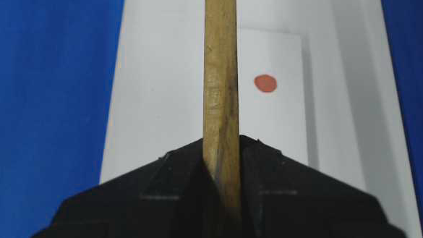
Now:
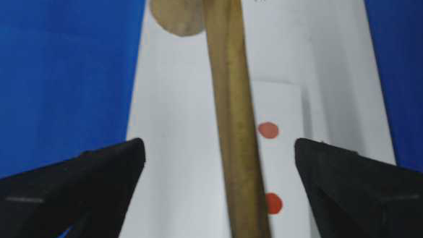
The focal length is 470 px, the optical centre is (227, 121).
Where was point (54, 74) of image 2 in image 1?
[32, 24]
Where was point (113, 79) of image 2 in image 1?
[97, 29]
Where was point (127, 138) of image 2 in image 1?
[113, 93]
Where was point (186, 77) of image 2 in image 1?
[176, 27]
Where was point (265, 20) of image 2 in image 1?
out of view
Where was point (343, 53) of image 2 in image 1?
[347, 1]
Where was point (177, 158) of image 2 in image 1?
[167, 115]
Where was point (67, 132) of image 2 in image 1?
[48, 88]
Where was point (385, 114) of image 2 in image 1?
[391, 67]
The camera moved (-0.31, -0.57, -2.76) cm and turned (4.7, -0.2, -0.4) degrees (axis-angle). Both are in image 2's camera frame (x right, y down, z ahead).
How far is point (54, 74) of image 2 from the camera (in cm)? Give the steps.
In image 1: (32, 24)
Lens distortion: small
Corrected for the turn = (32, 24) rotated by (-4.7, 0.2, 0.4) degrees = (37, 62)
Disparity in x = 37 - 54 = -17 px
Pixels from centre = 37 - 227 = -190 px
Depth = (focal length × move right - pixels from centre × move ahead) / disparity = (470 × (-0.31) - (-190) × (-2.76)) / (-17) = (-145.7 - 524.4) / (-17) = -670.1 / (-17) = 39.4 cm
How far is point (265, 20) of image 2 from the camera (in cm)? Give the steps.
In image 1: out of view, so can't triangulate
Depth ≈ 45.2 cm
